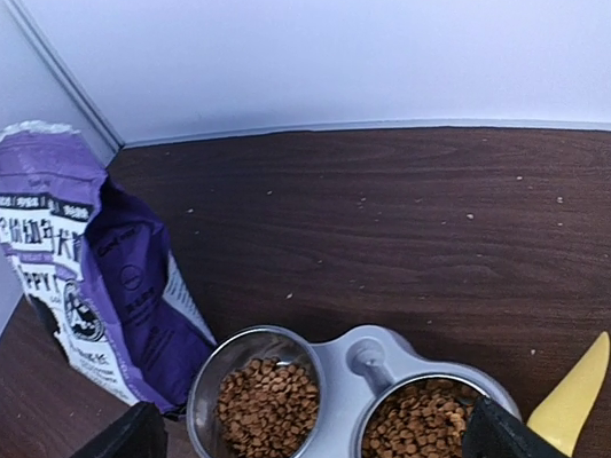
<question>does the surface at x=459, y=303 sit further than 27 cm away from the lens
Reply YES or NO.</question>
<answer>YES</answer>
<question>Find the feeder and give the pixel.</question>
<answer>x=365, y=364</answer>
